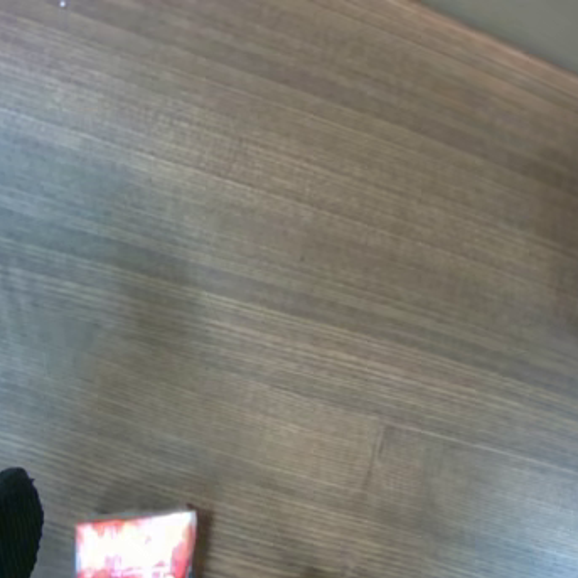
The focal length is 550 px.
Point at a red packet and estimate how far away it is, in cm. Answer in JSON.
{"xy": [135, 550], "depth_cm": 23.6}
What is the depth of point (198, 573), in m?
0.269
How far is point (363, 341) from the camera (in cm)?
31.6
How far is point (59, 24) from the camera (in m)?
0.320
